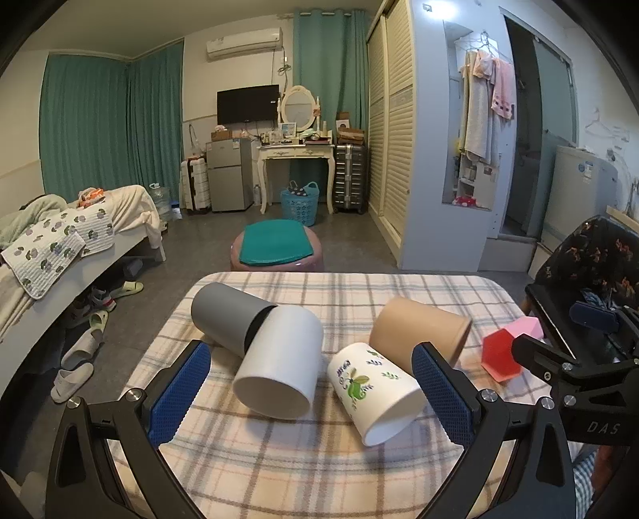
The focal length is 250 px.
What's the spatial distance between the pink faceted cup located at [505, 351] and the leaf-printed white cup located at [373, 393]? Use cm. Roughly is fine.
18
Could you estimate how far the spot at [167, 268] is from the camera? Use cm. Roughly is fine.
152
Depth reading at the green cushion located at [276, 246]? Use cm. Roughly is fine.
65
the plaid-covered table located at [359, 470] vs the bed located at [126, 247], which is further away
bed
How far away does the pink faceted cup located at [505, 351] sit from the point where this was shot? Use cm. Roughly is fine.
21
